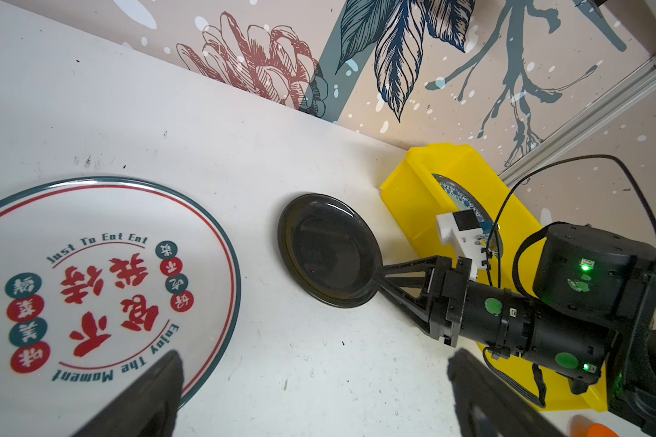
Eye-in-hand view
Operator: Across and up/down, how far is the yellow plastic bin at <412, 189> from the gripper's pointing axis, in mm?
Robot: To center the yellow plastic bin at <412, 189> on the tool axis, the gripper moves 160 mm to the right and 82 mm down.
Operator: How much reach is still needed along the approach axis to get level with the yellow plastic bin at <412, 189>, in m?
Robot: Along where the gripper points, the separation between its tips and the yellow plastic bin at <412, 189> is 0.335 m.
